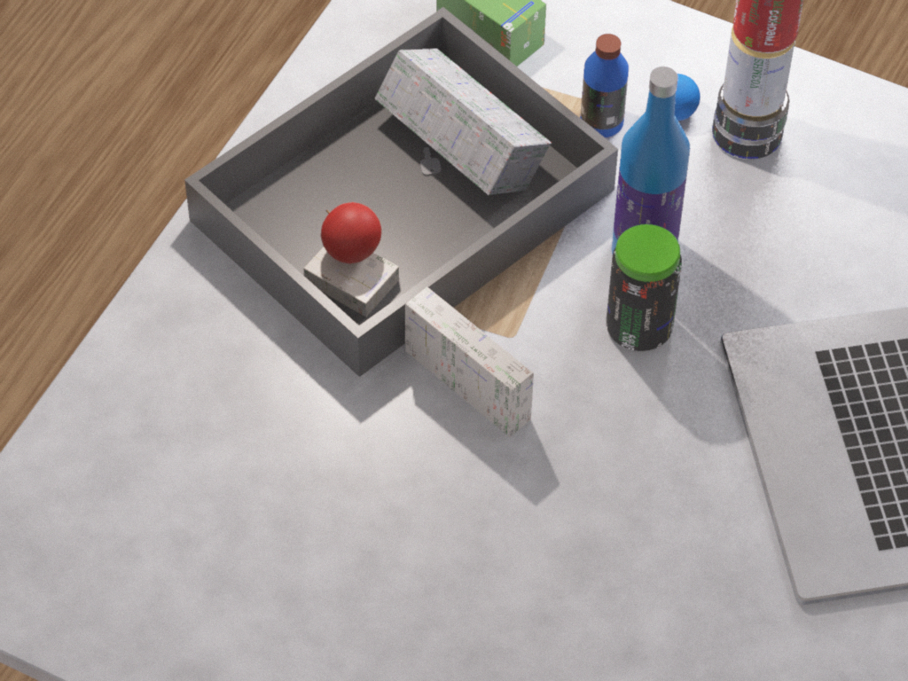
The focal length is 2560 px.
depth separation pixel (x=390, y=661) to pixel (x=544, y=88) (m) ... 0.46
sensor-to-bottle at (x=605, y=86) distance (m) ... 2.99
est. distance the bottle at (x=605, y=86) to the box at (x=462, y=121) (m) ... 0.17
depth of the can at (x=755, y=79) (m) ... 2.93
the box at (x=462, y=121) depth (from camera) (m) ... 2.96
